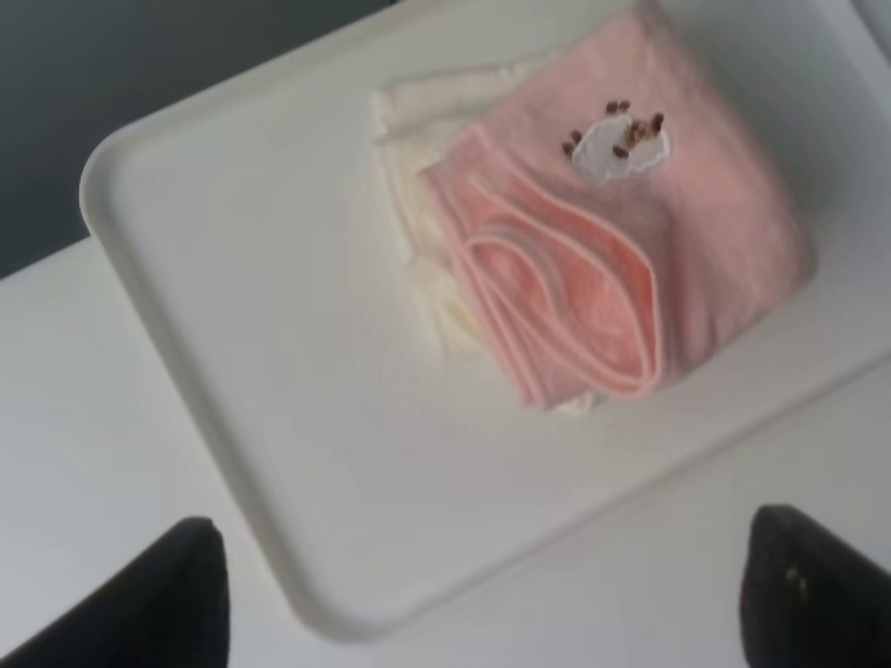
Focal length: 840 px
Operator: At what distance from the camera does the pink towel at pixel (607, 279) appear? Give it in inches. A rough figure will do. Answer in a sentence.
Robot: The depth of the pink towel at pixel (607, 279) is 13in.
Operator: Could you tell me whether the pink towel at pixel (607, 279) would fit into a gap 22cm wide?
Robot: Yes
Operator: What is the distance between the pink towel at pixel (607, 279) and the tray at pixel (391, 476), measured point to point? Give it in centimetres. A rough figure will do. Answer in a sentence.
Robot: From the pink towel at pixel (607, 279) to the tray at pixel (391, 476) it is 13cm.
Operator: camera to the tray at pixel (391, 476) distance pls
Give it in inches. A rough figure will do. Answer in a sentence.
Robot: The tray at pixel (391, 476) appears at a camera distance of 15in.
